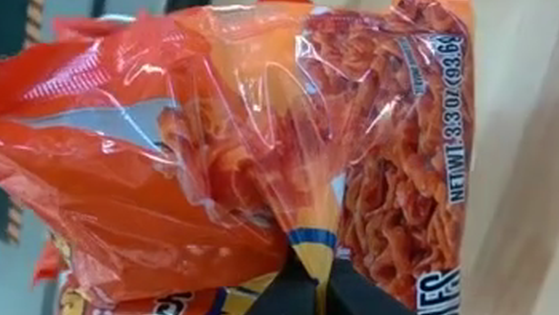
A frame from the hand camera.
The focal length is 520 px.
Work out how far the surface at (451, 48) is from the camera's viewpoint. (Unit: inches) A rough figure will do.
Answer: 5 in.
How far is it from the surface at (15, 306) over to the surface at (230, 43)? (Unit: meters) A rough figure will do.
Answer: 2.03 m.
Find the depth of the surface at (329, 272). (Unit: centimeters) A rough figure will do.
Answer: 10 cm.
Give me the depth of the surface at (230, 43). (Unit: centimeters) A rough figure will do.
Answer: 11 cm.
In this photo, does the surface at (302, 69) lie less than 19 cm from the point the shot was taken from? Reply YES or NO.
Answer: YES.
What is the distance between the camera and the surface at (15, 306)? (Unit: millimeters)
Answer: 1817 mm.
